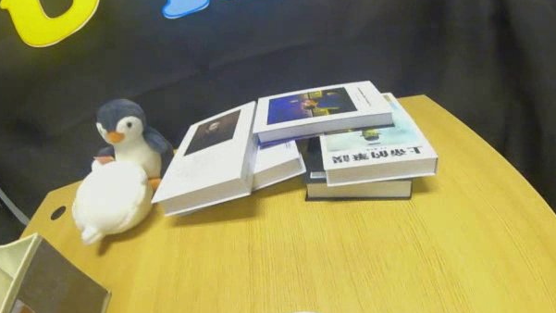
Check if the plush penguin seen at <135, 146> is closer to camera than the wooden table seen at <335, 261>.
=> no
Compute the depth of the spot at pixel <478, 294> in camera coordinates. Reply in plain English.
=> Seen from the camera, the spot at pixel <478, 294> lies at a depth of 25.3 cm.
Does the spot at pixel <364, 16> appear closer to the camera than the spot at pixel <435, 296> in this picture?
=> no
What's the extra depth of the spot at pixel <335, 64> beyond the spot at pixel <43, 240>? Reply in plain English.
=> The range offset of the spot at pixel <335, 64> beyond the spot at pixel <43, 240> is 47.4 cm.
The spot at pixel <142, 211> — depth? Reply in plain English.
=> The spot at pixel <142, 211> lies at roughly 50.0 cm from the camera.
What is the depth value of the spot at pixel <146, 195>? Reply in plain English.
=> Relative to the camera, the spot at pixel <146, 195> sits at a depth of 51.0 cm.
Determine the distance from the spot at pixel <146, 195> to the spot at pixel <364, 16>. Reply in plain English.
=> The real-world distance between the spot at pixel <146, 195> and the spot at pixel <364, 16> is approximately 68.6 cm.
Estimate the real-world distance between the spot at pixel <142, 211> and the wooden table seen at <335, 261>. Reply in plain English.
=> The distance separating the spot at pixel <142, 211> and the wooden table seen at <335, 261> is roughly 35.4 cm.
